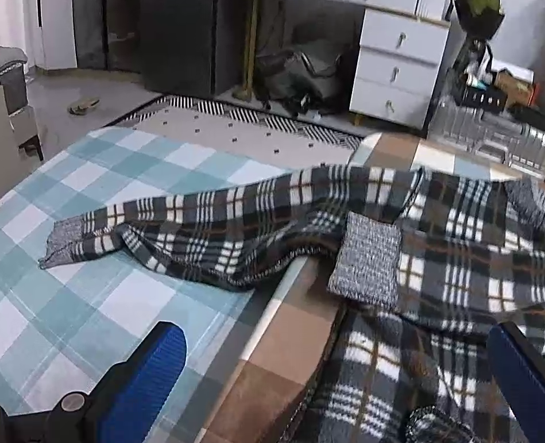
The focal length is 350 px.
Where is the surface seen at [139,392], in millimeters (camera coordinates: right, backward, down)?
(-37, -81, 44)

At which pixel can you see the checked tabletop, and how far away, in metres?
(49, 293), 0.355 metres

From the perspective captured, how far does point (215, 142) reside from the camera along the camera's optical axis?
1.31 m

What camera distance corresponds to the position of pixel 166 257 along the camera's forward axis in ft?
1.27

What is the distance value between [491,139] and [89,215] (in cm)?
110.3

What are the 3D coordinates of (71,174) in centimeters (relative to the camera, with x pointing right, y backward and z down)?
(-35.4, -54.2, -8.0)

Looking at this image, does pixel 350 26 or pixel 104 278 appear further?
pixel 350 26

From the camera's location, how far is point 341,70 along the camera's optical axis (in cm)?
139.4

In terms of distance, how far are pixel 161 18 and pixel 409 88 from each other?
119.8 cm

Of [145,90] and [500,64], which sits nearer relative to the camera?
[500,64]

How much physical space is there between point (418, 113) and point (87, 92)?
1.78 m

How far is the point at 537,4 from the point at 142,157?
1.68 meters

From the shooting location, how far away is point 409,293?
0.870 feet

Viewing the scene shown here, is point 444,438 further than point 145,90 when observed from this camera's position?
No

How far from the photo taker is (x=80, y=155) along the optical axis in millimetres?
591

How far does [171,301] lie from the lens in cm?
35.9

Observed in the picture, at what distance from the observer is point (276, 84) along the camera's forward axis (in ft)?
5.07

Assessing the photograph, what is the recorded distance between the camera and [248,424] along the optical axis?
0.20 metres
